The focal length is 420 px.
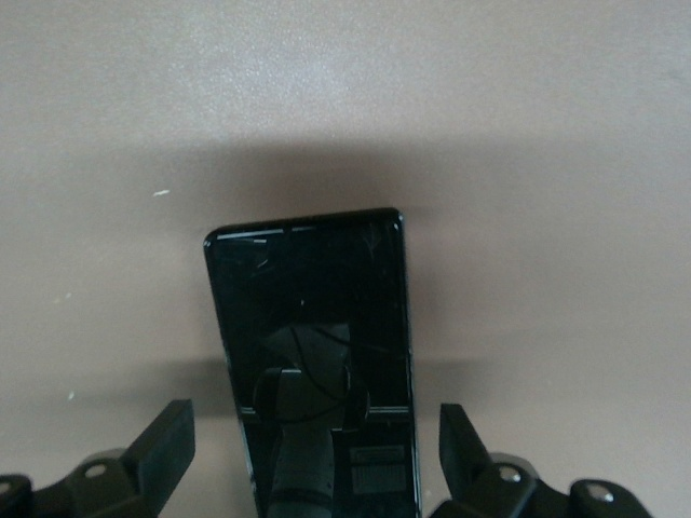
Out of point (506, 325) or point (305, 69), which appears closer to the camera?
point (305, 69)

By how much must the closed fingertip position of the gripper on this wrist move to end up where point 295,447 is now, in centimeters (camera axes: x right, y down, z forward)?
(-1.0, 1.4, 0.1)

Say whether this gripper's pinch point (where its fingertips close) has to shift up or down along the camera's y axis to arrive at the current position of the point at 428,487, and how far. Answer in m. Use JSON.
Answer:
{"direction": "down", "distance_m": 0.045}

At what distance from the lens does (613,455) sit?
19.3cm

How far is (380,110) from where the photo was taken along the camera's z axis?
144 mm

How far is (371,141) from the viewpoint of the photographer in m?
0.15

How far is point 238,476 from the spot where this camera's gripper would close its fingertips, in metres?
0.06

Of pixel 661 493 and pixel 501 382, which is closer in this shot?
pixel 501 382

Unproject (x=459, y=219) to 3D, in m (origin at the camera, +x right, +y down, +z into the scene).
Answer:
(0.042, -0.015, 0.156)

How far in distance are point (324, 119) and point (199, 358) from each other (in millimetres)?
105

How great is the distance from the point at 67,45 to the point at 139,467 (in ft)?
0.43

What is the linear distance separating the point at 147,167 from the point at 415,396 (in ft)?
0.43

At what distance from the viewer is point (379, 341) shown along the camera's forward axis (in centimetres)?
15.5

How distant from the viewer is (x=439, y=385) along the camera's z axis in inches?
6.96

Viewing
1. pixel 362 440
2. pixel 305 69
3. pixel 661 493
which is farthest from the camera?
pixel 661 493

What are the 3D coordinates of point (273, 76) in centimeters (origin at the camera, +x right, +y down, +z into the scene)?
(-2.5, -6.2, 13.9)

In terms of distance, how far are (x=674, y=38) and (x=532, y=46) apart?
0.05 metres

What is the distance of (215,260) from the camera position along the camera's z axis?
0.478 feet

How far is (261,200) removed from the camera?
15.0 centimetres

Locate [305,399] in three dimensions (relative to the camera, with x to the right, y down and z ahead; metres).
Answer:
(-0.017, 0.053, 0.160)

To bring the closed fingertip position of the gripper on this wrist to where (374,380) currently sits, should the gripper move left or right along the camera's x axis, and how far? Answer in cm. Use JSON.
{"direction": "right", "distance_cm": 2.1}

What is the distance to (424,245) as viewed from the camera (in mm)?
159

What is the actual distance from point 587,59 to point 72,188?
184 millimetres

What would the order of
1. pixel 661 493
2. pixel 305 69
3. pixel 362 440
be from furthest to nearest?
1. pixel 661 493
2. pixel 362 440
3. pixel 305 69

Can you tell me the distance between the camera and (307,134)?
0.14 meters

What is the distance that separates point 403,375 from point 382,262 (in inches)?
1.78

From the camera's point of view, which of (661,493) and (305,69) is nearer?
(305,69)
